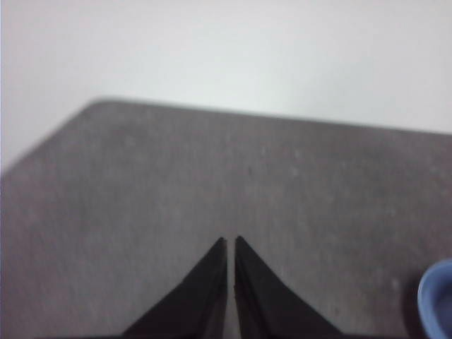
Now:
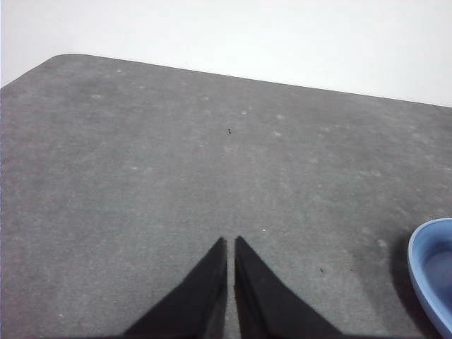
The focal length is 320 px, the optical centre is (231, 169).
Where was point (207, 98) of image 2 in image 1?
[228, 138]
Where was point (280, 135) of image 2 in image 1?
[297, 173]
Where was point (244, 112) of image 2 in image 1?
[264, 151]
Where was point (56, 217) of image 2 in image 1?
[98, 259]
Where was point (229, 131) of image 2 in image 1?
[249, 170]
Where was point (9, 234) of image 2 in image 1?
[58, 275]
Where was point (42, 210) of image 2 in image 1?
[85, 253]
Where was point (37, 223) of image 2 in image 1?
[82, 265]
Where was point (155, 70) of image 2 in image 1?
[180, 112]
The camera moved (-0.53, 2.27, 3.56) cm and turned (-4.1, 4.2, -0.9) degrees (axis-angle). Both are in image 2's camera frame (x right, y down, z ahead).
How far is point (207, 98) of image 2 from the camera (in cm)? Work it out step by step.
In image 1: (228, 138)
Lens distortion: small
Without the rotation = (228, 138) rotated by (4.1, -4.2, 0.9) degrees = (205, 114)
Disparity in y = 114 − 98 = 16 px
Pixels from centre = 114 − 169 = -55 px
Depth = (focal length × move down − pixels from centre × move ahead) / disparity = (320 × 2.27 − (-55) × 3.56) / 16 = (726.4 − (-195.8)) / 16 = 922.2 / 16 = 57.6 cm
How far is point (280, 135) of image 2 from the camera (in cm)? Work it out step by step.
In image 1: (297, 173)
Lens distortion: small
Without the rotation = (297, 173) rotated by (4.1, -4.2, 0.9) degrees = (273, 151)
Disparity in y = 151 − 135 = 16 px
Pixels from centre = 151 − 169 = -18 px
Depth = (focal length × move down − pixels from centre × move ahead) / disparity = (320 × 2.27 − (-18) × 3.56) / 16 = (726.4 − (-64.08)) / 16 = 790.48 / 16 = 49.4 cm
